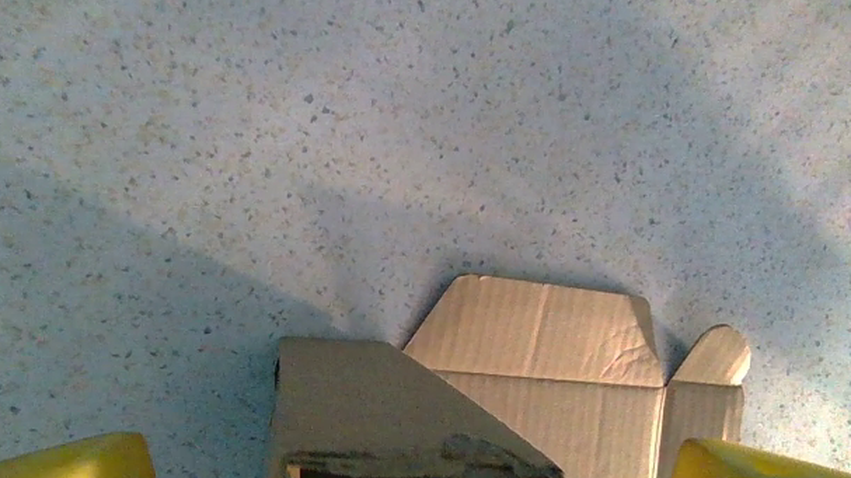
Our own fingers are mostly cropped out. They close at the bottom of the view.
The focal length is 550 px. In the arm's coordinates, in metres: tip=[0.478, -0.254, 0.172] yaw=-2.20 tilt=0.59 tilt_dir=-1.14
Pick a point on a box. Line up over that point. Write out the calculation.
Box: at (557, 360)
Spot straight below the gripper: (409, 466)
Error right in the image ≈ 0.128 m
Error up in the image ≈ -0.007 m, ignoring height (the point only appears above the landing spot because of the viewpoint)
Image right, in the arm's axes = (cos(yaw), sin(yaw)) = (cos(-2.20), sin(-2.20)) = (-0.589, -0.808)
Image up, in the arm's axes = (-sin(yaw), cos(yaw)) = (0.808, -0.589)
Move = error right × image right + error up × image up = 0.128 × (-0.589, -0.808) + (-0.007) × (0.808, -0.589) = (-0.081, -0.099) m
Target = tip + move = (0.478, -0.254) + (-0.081, -0.099) = (0.397, -0.353) m
Distance to move = √((-0.081)² + (-0.099)²) = 0.128 m
Lined up to begin with (within 0.02 m)? 0.128 ≥ 0.02, so no
